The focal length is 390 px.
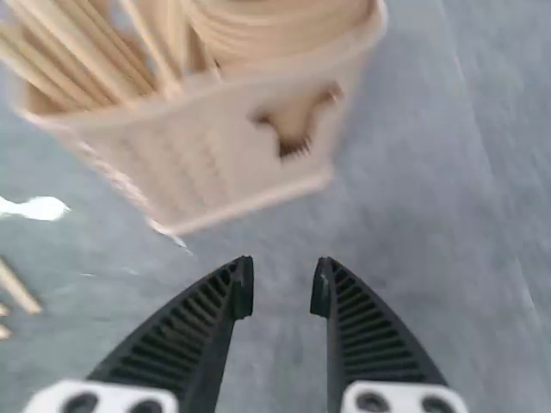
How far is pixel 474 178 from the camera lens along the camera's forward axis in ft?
0.985

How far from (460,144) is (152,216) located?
0.242 metres

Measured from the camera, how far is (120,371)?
0.082 metres

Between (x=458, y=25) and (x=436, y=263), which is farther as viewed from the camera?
(x=458, y=25)

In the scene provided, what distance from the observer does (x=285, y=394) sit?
0.249 meters

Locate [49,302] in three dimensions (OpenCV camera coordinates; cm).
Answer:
(-16.3, 6.7, 27.2)

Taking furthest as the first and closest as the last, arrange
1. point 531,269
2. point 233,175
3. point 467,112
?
point 467,112 → point 531,269 → point 233,175

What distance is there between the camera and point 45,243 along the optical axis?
0.287 metres

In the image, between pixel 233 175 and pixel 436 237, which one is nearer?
pixel 233 175

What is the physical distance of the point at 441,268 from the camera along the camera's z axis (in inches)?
10.87

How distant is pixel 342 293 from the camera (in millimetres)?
112

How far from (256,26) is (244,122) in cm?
5.0

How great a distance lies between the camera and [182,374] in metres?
0.085

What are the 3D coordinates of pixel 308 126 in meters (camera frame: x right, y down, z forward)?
(0.013, -0.044, 0.212)

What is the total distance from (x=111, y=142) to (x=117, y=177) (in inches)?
1.55

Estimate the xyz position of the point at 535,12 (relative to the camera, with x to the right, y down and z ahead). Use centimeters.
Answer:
(23.6, -18.3, 36.3)

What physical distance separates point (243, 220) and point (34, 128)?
195 mm

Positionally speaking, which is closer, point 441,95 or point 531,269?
point 531,269

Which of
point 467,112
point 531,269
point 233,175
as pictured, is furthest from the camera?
point 467,112

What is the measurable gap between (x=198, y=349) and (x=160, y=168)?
0.128 metres

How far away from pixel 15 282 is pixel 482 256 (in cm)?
33.3

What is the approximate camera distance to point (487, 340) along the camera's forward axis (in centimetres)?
25.9

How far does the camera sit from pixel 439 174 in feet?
0.993
